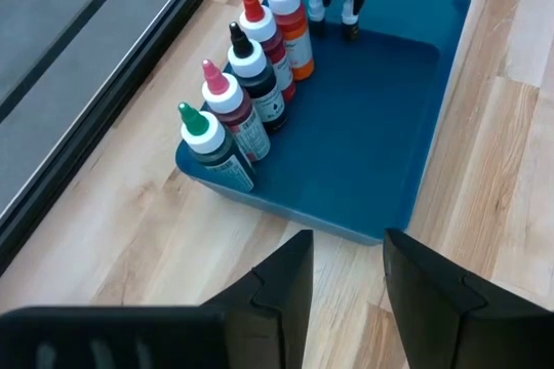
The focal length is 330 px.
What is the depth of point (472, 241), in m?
0.28
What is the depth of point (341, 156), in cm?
32.3
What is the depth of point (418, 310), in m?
0.08
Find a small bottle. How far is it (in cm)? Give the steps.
Position in the image: (216, 152)
Edge pixels: (199, 161), (229, 134)
Size in the image = sqrt((229 - 199)^2 + (161 - 134)^2) = 40 px
Real size: about 3.0 cm
Distance from the camera = focal length * real size / size in the image = 330 * 3.0 / 40 = 24.8 cm
